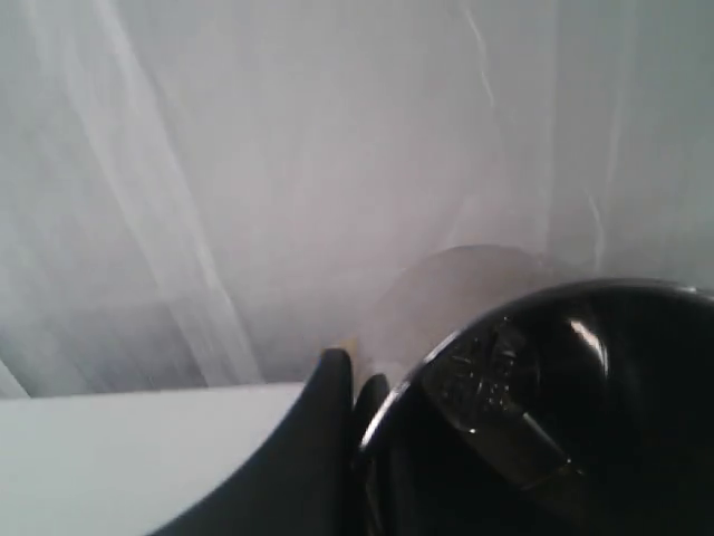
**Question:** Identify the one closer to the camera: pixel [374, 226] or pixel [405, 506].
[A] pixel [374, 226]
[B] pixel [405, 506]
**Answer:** [B] pixel [405, 506]

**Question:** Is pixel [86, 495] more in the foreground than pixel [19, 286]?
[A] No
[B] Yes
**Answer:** [B] Yes

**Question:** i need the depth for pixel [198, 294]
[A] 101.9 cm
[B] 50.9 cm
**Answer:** [B] 50.9 cm

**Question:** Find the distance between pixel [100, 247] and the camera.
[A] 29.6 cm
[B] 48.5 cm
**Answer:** [B] 48.5 cm

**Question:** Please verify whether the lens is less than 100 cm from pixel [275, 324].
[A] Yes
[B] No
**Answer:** [A] Yes

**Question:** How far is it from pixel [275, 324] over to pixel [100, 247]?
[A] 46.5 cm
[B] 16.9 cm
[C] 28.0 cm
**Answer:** [B] 16.9 cm

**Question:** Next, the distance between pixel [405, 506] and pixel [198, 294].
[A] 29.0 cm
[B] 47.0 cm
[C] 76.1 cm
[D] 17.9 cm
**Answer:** [B] 47.0 cm

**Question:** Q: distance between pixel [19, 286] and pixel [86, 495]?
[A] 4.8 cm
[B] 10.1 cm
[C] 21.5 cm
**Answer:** [C] 21.5 cm

